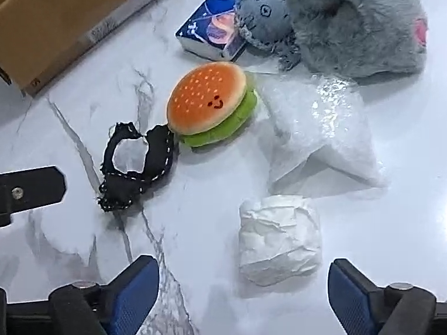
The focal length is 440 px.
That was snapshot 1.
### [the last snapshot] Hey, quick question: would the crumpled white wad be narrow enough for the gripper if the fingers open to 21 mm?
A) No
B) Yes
A

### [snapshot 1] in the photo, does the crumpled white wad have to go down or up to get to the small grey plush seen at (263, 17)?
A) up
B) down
A

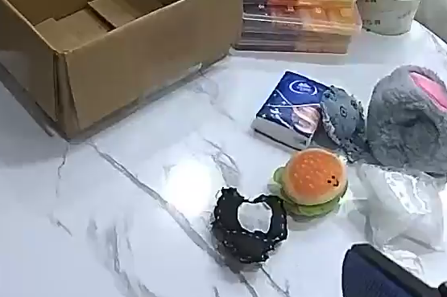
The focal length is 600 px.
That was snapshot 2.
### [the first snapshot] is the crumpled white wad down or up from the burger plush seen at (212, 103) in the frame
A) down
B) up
A

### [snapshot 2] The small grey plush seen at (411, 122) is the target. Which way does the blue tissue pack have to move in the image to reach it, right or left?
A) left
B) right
B

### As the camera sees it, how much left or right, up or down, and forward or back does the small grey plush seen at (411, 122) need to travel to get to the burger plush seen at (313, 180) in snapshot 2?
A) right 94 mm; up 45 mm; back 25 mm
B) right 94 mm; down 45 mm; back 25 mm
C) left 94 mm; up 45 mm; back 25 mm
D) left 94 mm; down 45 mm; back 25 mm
D

